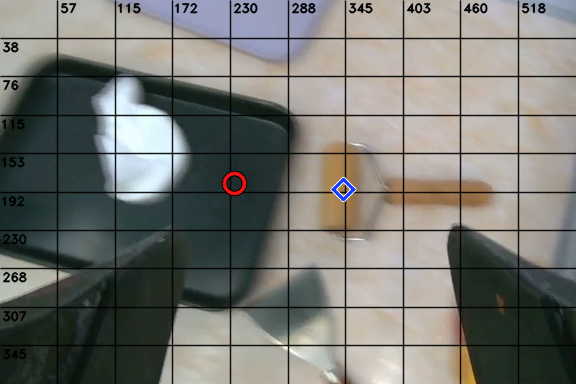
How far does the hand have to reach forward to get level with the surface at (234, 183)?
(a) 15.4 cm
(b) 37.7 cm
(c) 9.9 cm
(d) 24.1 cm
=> d
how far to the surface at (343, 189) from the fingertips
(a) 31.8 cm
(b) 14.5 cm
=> a
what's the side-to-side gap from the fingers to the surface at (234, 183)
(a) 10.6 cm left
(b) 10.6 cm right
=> a
